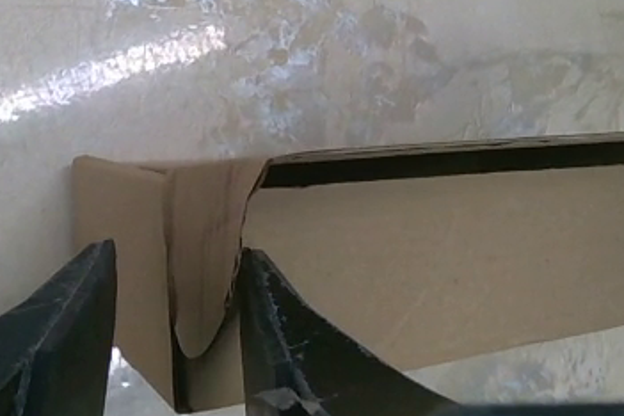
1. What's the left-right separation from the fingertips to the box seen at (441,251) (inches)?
Right by 2.5 inches.
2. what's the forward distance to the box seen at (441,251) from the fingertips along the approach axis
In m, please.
Approximately 0.012 metres.
